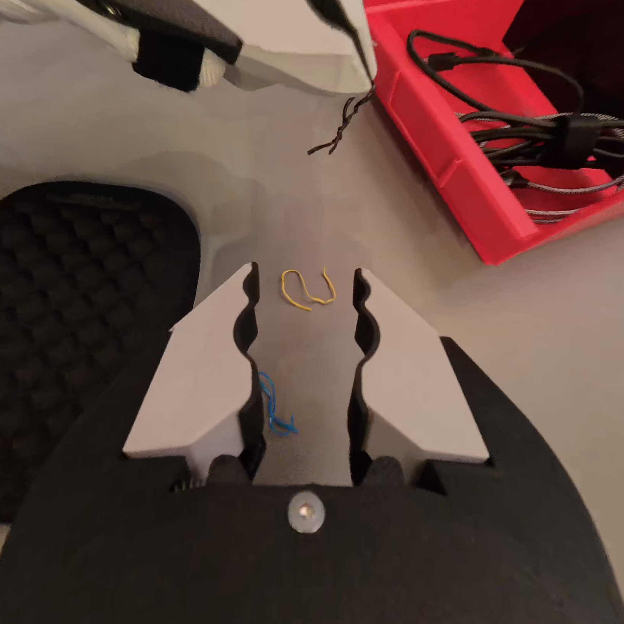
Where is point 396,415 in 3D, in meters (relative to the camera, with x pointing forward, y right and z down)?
(0.071, 0.019, 0.023)

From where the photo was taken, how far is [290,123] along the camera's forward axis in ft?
0.789

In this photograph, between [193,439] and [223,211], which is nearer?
[193,439]

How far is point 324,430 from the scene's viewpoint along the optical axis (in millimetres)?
175

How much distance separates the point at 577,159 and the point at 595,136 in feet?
0.047

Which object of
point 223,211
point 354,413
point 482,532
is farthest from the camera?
point 223,211

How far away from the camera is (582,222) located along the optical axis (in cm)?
14.9

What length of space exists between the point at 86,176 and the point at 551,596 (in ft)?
0.927

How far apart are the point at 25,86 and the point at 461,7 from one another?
34.0 cm

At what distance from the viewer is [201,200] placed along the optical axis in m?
0.211

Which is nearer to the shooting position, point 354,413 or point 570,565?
point 570,565

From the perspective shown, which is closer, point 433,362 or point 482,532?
point 482,532

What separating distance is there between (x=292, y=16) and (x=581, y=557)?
0.500 feet

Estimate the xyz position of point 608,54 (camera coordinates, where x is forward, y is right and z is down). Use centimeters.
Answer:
(21.4, 20.7, -18.1)

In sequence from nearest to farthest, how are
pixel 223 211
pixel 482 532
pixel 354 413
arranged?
pixel 482 532
pixel 354 413
pixel 223 211

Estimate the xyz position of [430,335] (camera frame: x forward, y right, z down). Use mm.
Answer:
(94, 35, 7)

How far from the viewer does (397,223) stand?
0.222 metres

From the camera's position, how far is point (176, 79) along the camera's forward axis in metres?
0.117

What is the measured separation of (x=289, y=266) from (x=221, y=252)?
0.046m

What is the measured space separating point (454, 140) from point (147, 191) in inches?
7.52

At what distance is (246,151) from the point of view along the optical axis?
0.747 ft

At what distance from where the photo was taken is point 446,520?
5.1 centimetres

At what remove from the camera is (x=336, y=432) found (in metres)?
0.175
